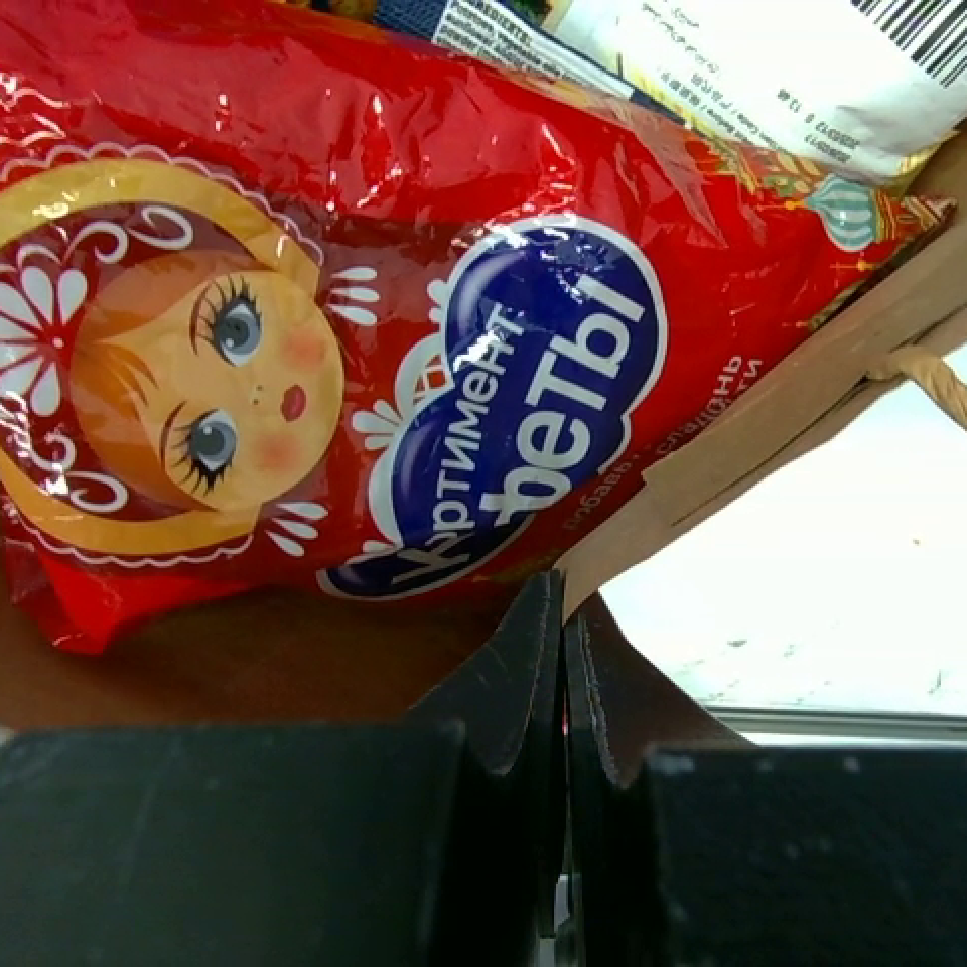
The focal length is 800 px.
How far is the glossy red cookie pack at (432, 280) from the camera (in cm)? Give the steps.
Physical size ≈ 10.8 cm
Edge pixels: (432, 45), (432, 597)
Size in the image = 597 - 45 = 552 px
Depth = focal length × physical size / size in the image = 800 × 10.8 / 552 = 15.7 cm
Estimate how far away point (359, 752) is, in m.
0.033
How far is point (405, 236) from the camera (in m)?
0.142
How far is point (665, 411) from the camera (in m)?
0.165
